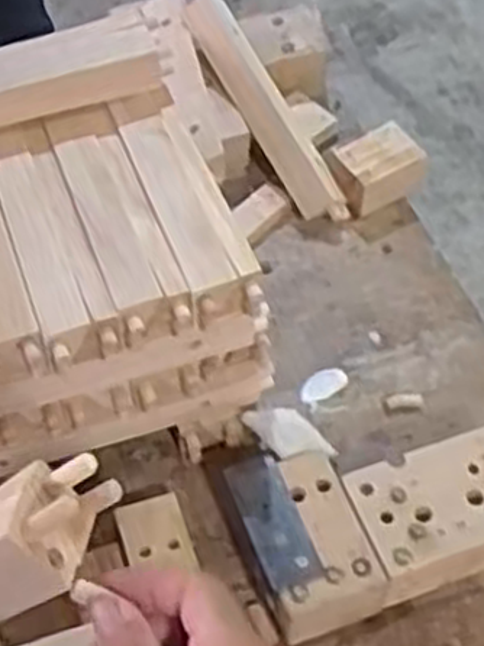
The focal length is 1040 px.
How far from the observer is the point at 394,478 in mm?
762

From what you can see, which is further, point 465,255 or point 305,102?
point 465,255

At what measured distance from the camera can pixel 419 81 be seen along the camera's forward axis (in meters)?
2.262

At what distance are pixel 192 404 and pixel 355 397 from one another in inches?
6.18

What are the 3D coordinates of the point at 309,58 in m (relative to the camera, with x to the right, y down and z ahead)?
(0.068, -0.267, 1.042)

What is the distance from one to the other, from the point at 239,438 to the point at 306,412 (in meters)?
0.064

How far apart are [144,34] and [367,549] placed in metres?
0.409

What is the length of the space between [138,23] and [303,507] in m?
0.380

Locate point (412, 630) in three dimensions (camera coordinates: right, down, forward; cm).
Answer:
(11.9, 21.6, 76.3)

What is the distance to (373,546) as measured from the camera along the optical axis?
738mm

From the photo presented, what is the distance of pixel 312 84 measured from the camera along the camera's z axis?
3.466 feet

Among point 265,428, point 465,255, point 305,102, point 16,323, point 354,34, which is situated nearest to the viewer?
point 16,323

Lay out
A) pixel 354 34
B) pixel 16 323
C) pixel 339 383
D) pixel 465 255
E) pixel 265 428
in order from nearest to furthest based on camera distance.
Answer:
pixel 16 323
pixel 265 428
pixel 339 383
pixel 465 255
pixel 354 34

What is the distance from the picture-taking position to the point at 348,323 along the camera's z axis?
91.4cm

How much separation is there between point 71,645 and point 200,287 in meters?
0.256

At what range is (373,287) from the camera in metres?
0.933

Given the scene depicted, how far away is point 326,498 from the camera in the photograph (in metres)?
0.762

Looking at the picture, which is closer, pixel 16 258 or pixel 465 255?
pixel 16 258

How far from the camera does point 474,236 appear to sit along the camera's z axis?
197.1 cm

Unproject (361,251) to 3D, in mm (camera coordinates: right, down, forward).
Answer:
(108, -66, 958)

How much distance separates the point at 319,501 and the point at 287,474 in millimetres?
30

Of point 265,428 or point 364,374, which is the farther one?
point 364,374

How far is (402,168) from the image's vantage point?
3.166 feet
